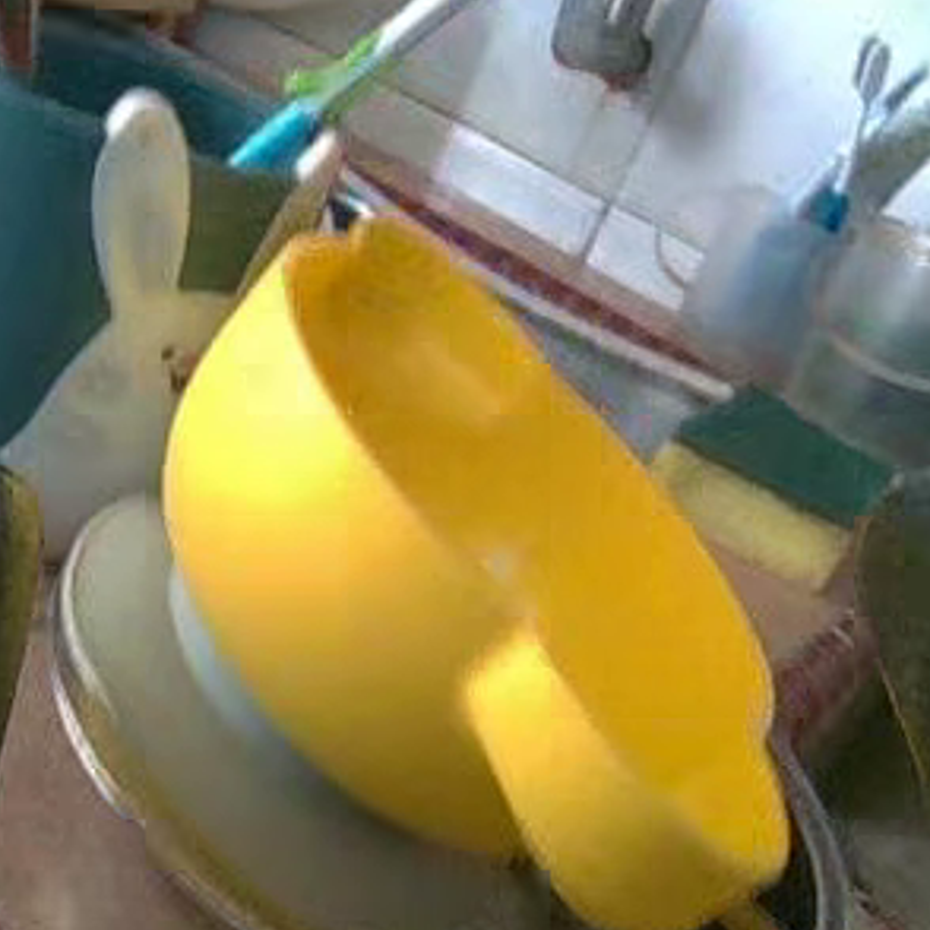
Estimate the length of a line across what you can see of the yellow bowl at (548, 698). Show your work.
True size ≈ 10.9 cm
Edge pixels: (224, 329), (727, 902)
Apparent size = sqrt((727 - 224)^2 + (902 - 329)^2) = 762 px
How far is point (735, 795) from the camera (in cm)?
18.2
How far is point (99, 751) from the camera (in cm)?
19.4
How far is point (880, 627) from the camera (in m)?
0.099
